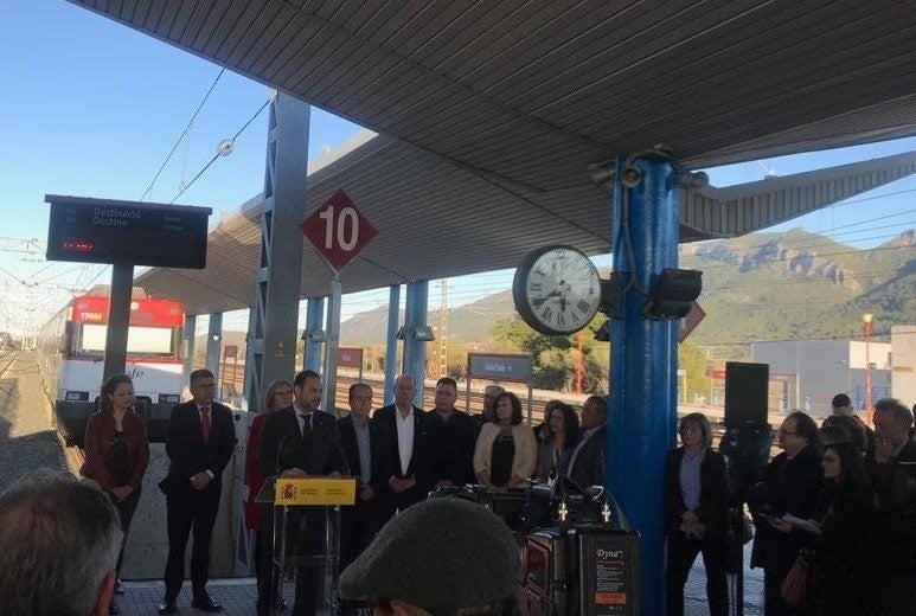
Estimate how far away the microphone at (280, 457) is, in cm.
546.9
